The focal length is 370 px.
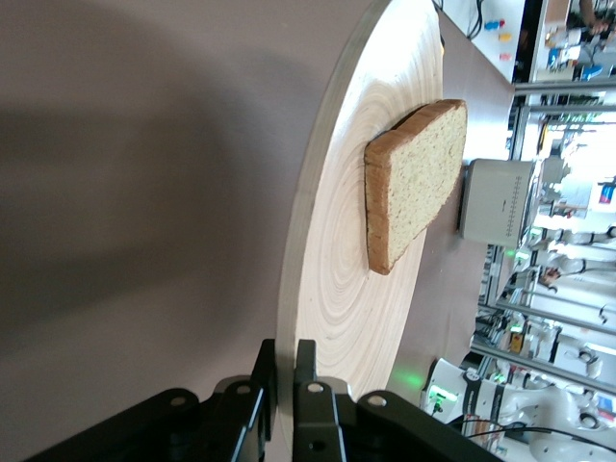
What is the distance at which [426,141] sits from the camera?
0.28 meters

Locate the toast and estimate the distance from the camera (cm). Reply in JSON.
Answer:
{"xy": [414, 183], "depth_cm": 28.7}

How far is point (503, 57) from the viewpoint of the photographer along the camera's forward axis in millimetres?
1284

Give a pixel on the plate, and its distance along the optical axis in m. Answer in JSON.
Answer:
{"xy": [337, 260], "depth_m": 0.246}

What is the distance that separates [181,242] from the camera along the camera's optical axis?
0.32m

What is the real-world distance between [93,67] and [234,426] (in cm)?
24.4

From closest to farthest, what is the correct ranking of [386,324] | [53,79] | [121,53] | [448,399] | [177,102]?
1. [53,79]
2. [121,53]
3. [177,102]
4. [386,324]
5. [448,399]

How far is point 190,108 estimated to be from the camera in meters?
0.30

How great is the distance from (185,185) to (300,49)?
205 mm

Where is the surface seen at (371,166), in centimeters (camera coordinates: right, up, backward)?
(4.0, 4.6, -24.9)

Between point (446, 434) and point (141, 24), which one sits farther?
point (141, 24)

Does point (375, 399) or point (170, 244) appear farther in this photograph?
point (170, 244)

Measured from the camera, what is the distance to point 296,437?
0.292 ft

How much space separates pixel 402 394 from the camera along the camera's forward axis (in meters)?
0.97

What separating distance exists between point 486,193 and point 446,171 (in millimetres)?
830

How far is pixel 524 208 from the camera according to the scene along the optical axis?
3.335ft

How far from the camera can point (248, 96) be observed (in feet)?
1.15

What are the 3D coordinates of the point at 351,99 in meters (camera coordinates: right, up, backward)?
(0.017, 0.056, -0.153)

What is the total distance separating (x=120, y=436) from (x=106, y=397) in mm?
229
